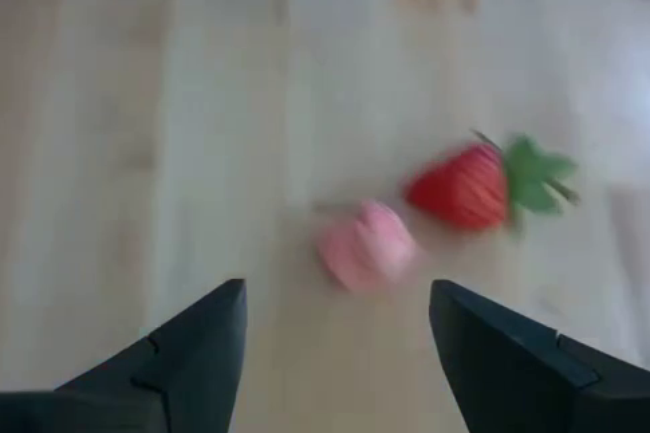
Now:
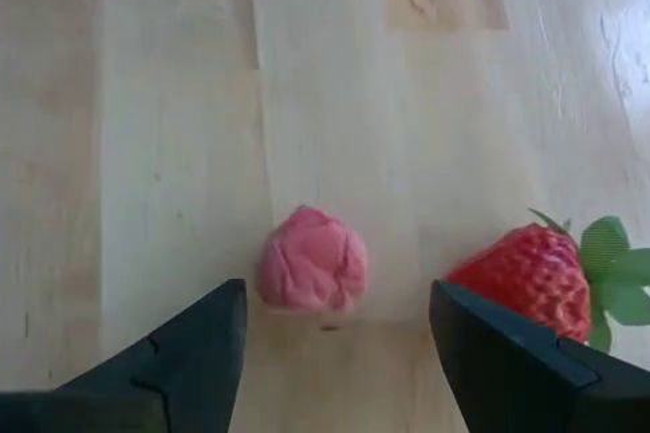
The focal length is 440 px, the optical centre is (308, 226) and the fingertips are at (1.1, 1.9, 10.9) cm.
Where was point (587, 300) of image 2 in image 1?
[506, 187]
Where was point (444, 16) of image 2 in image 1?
[431, 3]
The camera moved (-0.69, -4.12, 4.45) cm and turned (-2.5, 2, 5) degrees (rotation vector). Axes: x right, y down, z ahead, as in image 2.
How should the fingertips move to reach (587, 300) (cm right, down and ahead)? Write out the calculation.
In image 1: (506, 187)
Lens distortion: small
Without the rotation = (506, 187) rotated by (2.5, -2, -5) degrees = (484, 152)
Parallax in y = 152 - 300 = -148 px
Pixels from centre = 152 - 226 = -74 px
Depth = (focal length * move down - pixels from centre * move ahead) / parallax = (440 * (-4.12) - (-74) * 4.45) / (-148) = (-1812.8 - (-329.3)) / (-148) = -1483.5 / (-148) = 10.0 cm
Right of the camera = (x - centre x) * depth / focal length = (587 - 308) * 10.0 / 440 = 6.3 cm
Down from the camera = (y - centre y) * depth / focal length = (300 - 226) * 10.0 / 440 = 1.7 cm
Offset = (right, down, depth) - fingertips = (6.3, 1.7, 10.0) - (1.1, 1.9, 10.9) = (5.2, -0.2, -0.9) cm
Would the fingertips close on that exact spot? no
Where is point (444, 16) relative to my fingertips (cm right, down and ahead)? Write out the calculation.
In image 1: (431, 3)
Lens distortion: small
Without the rotation = (431, 3) rotated by (2.5, -2, -5) degrees = (396, -29)
Parallax in x = 396 - 444 = -48 px
Pixels from centre = 396 - 308 = 88 px
Depth = (focal length * move right - pixels from centre * move ahead) / parallax = (440 * (-0.69) - 88 * 4.45) / (-48) = (-303.6 - 391.6) / (-48) = -695.2 / (-48) = 14.5 cm
Right of the camera = (x - centre x) * depth / focal length = (444 - 308) * 14.5 / 440 = 4.5 cm
Down from the camera = (y - centre y) * depth / focal length = (16 - 226) * 14.5 / 440 = -6.9 cm
Offset = (right, down, depth) - fingertips = (4.5, -6.9, 14.5) - (1.1, 1.9, 10.9) = (3.4, -8.8, 3.6) cm
Would the fingertips close on that exact spot? no
